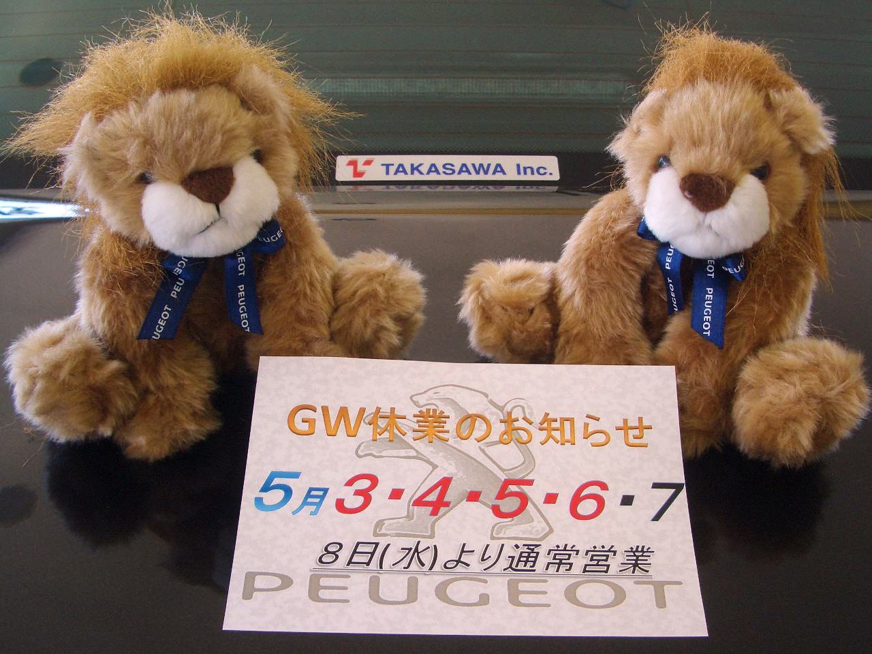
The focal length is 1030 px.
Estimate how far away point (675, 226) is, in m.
0.388
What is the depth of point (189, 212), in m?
0.388
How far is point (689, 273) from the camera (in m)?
0.388
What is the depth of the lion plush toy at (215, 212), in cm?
46.1
